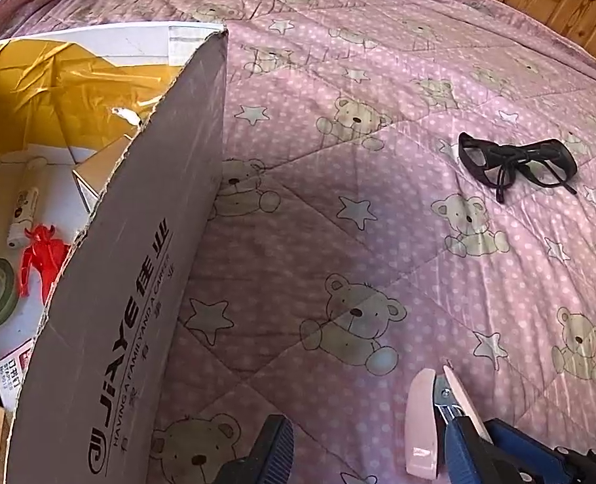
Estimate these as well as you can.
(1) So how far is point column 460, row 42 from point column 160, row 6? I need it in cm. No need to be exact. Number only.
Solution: 41
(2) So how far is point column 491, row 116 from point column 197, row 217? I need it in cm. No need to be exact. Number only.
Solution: 33
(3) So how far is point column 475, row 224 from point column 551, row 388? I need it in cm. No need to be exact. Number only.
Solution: 14
